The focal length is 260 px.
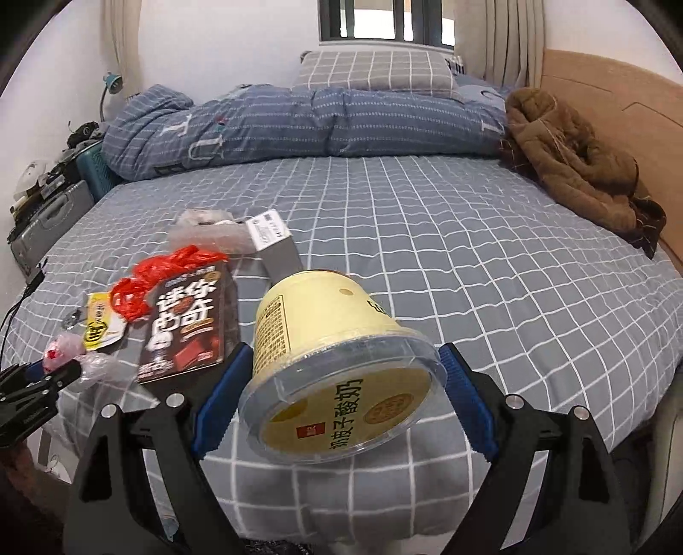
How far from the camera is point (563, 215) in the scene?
0.46 metres

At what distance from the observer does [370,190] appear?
1.792 feet

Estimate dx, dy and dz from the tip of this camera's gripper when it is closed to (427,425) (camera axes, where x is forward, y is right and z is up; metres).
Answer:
(0.059, 0.066, -0.086)

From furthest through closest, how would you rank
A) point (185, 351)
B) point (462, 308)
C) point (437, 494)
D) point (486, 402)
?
point (462, 308)
point (185, 351)
point (437, 494)
point (486, 402)

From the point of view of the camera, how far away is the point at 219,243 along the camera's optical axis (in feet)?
1.03

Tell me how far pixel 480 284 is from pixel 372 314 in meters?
0.27

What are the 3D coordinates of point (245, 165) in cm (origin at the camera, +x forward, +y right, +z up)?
(75.2, -33.1, 36.6)

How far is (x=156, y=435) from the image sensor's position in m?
0.05

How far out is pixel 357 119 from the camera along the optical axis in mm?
678

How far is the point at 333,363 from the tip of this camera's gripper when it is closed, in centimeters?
5.9

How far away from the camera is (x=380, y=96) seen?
0.67 metres

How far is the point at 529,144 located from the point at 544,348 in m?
0.67

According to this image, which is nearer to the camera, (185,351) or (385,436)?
(385,436)

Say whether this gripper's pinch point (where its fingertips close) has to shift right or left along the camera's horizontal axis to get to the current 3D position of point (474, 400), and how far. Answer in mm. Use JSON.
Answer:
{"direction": "right", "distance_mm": 39}

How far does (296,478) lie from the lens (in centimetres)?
15.3

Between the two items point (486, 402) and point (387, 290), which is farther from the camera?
point (387, 290)

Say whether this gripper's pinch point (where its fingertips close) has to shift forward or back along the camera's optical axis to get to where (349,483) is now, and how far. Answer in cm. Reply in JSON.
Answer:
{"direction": "forward", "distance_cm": 2.6}

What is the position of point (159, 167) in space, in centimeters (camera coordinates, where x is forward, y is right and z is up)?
(75.7, -72.4, 42.5)

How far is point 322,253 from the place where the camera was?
1.182 ft

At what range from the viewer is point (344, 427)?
0.303 feet

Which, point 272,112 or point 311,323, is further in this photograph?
point 272,112

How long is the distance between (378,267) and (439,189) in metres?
0.33

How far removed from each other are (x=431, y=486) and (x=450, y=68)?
1436mm

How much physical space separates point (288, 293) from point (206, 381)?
0.05 meters

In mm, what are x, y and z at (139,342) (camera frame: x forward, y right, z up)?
(245, -259, -80)

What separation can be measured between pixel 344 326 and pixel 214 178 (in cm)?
79.2

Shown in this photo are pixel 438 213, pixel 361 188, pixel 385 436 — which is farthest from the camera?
pixel 361 188
